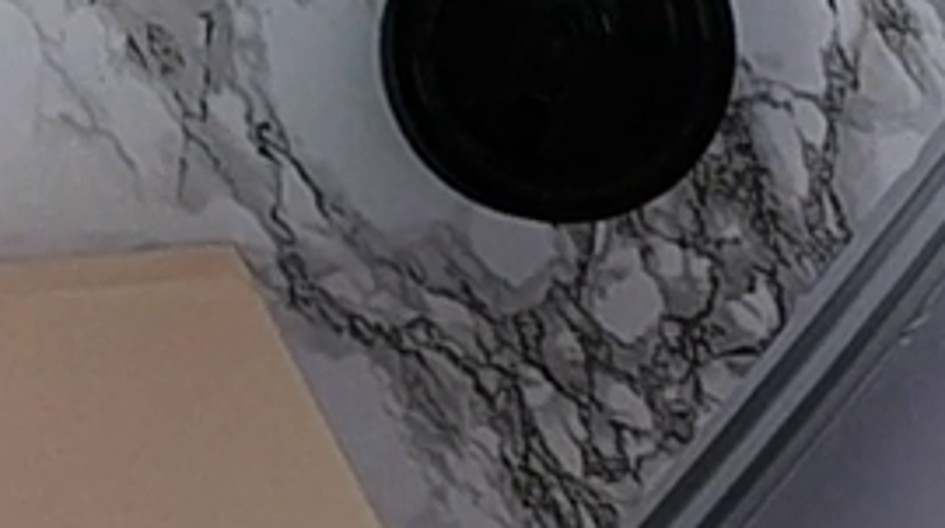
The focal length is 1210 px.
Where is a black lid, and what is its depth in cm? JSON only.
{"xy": [558, 22], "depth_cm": 30.8}
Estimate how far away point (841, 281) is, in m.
0.395
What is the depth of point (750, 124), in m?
0.363
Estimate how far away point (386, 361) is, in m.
0.338
